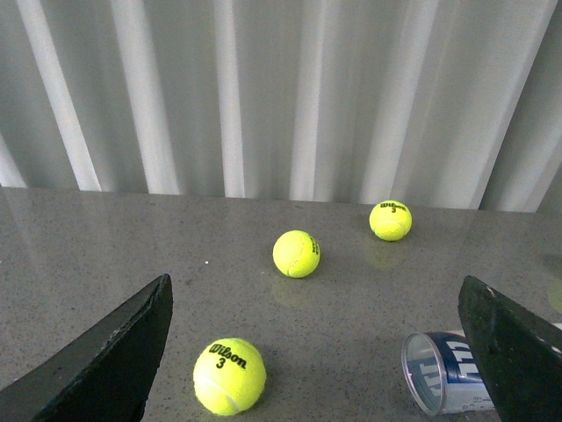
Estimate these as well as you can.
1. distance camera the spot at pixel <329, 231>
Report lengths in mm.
622 mm
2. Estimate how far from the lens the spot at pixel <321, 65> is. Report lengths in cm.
56.4 cm
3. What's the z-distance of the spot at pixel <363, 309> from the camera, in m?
0.467 m
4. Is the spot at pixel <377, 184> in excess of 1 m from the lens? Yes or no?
No
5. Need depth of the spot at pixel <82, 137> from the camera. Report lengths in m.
0.628 m
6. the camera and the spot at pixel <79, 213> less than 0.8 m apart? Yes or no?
Yes
